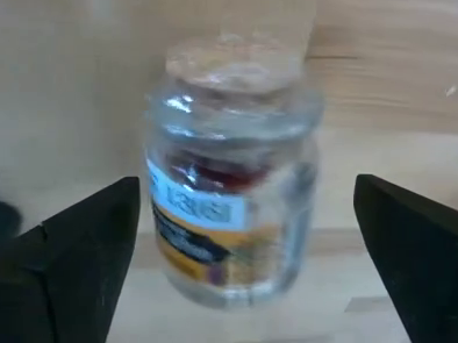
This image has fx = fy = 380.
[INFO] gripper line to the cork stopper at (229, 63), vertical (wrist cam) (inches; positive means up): 1.5
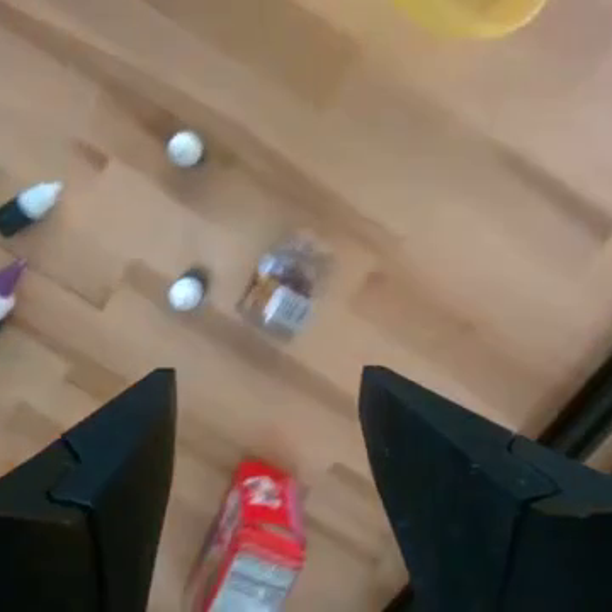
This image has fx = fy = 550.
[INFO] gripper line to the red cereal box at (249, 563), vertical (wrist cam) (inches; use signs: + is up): -7.4
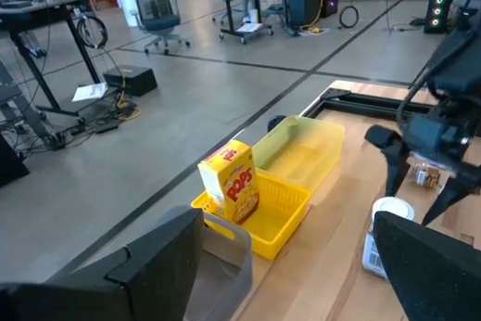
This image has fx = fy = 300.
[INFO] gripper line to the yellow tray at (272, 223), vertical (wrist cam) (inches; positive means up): -7.5
